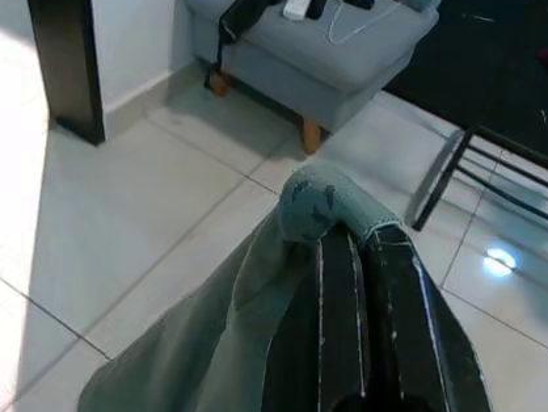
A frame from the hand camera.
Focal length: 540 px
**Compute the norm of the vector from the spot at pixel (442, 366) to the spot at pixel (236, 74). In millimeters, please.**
~1233 mm

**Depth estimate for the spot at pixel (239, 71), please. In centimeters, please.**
~124 cm

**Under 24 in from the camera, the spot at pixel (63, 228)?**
No

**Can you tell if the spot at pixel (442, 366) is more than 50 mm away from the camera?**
Yes

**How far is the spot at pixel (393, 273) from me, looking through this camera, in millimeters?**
~80 mm

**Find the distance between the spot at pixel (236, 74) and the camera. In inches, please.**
~49 in

